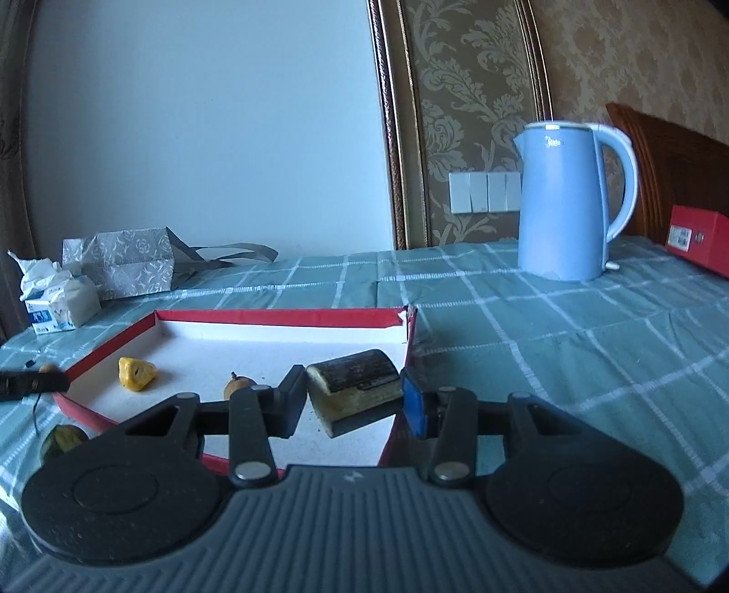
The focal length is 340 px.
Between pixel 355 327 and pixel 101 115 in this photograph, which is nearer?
pixel 355 327

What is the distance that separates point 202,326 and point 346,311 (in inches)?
6.87

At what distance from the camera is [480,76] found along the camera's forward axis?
60.8 cm

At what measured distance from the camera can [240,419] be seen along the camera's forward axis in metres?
0.075

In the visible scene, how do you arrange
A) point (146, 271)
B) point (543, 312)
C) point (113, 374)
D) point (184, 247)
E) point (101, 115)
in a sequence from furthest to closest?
1. point (101, 115)
2. point (184, 247)
3. point (146, 271)
4. point (543, 312)
5. point (113, 374)

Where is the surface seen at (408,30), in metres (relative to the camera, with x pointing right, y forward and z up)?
(0.125, 0.577, 0.569)

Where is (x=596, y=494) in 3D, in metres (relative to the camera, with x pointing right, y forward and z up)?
(0.044, 0.040, -0.036)

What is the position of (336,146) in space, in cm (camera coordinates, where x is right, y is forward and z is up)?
(-3.5, 73.3, 33.1)

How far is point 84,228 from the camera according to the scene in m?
0.822

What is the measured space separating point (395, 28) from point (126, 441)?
0.804 metres

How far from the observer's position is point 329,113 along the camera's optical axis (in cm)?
70.9

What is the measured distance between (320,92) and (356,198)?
0.273m

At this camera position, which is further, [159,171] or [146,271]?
[159,171]

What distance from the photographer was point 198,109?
0.713m

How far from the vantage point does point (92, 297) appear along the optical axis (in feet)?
1.610

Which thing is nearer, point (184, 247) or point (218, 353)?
point (218, 353)

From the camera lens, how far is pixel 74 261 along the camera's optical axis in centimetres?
49.3

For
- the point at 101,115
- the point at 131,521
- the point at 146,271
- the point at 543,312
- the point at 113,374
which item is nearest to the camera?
the point at 131,521

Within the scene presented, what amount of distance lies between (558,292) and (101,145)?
1.160m

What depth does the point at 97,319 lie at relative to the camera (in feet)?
1.536

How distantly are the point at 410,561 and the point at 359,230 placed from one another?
2.556 ft

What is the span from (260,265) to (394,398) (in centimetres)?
56.9

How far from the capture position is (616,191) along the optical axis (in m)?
0.666
